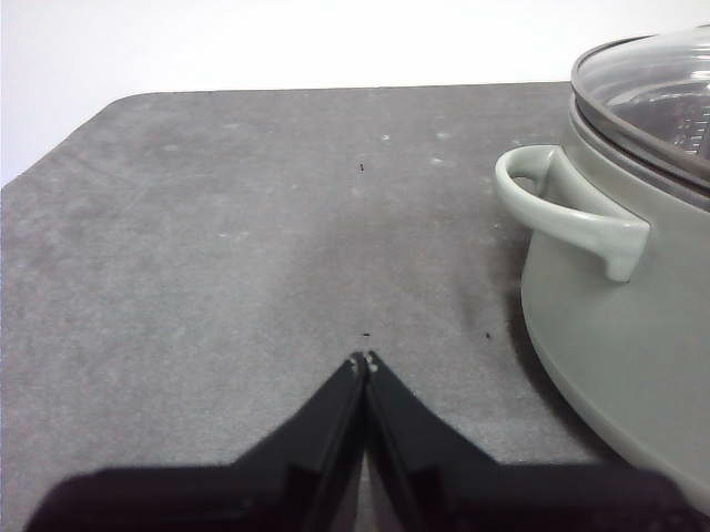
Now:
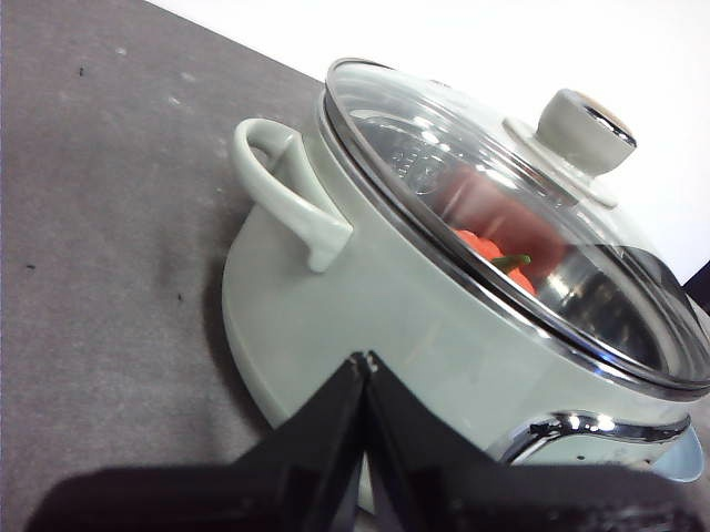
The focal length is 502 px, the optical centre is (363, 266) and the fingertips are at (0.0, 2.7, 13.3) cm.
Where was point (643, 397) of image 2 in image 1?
out of view
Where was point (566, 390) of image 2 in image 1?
out of view
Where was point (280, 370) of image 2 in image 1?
[610, 393]
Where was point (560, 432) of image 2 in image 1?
out of view
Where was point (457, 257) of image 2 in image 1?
out of view
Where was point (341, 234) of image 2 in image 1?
[637, 235]
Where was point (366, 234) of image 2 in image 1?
[668, 226]
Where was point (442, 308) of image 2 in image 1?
out of view
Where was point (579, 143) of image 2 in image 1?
out of view
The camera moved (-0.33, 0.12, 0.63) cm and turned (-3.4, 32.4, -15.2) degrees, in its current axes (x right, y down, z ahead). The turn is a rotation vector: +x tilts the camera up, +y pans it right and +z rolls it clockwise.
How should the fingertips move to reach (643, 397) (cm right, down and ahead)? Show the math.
Same point in image 1: out of view, so can't triangulate
Depth: about 18.9 cm
Right of the camera = (x - centre x) * depth / focal length = (643 - 363) * 18.9 / 502 = 10.5 cm
Down from the camera = (y - centre y) * depth / focal length = (397 - 266) * 18.9 / 502 = 4.9 cm
Offset = (right, down, depth) - fingertips = (10.5, 4.9, 18.9) - (0.0, 2.7, 13.3) = (10.5, 2.2, 5.6) cm
Would closing now pinch that exact spot? no
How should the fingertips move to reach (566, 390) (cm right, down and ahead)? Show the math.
Same point in image 1: out of view, so can't triangulate
Depth: about 18.2 cm
Right of the camera = (x - centre x) * depth / focal length = (566 - 363) * 18.2 / 502 = 7.4 cm
Down from the camera = (y - centre y) * depth / focal length = (390 - 266) * 18.2 / 502 = 4.5 cm
Offset = (right, down, depth) - fingertips = (7.4, 4.5, 18.2) - (0.0, 2.7, 13.3) = (7.4, 1.8, 4.9) cm
Would closing now pinch that exact spot? no
